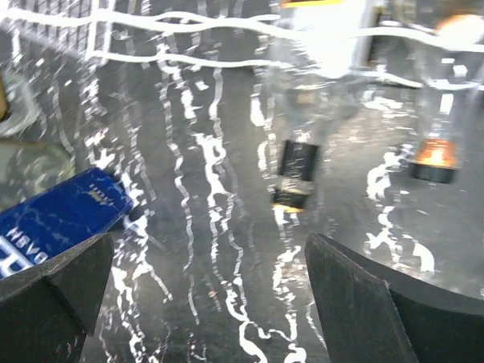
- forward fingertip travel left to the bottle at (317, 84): 19.0 cm
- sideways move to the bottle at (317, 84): 9.7 cm to the right
